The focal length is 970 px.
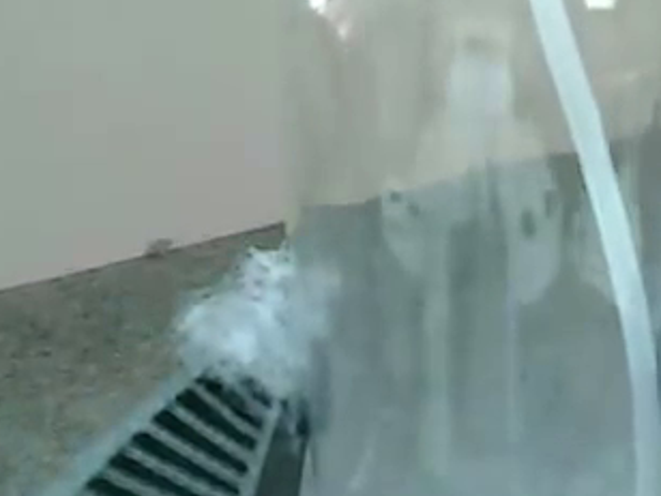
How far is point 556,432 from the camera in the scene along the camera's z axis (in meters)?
0.113

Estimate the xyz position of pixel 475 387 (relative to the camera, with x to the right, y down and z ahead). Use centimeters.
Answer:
(1.7, 1.6, 11.4)

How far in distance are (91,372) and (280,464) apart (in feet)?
1.082

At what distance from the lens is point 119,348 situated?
1.460 ft

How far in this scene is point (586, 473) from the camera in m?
0.114

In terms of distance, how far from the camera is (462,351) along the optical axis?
0.113m

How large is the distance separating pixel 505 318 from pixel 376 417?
0.87 inches

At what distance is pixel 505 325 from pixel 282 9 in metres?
0.388

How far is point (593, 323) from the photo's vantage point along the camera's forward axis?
108 mm

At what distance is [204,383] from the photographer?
0.116 meters

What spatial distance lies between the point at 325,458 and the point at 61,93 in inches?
13.48

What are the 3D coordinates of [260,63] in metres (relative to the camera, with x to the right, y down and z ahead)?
(-0.035, -0.092, 0.480)

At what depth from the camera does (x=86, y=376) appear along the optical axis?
426 mm

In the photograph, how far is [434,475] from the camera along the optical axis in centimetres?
12.1

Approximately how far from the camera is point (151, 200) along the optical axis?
0.479m

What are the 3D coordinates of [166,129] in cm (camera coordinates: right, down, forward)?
(-7.9, -5.7, 46.7)
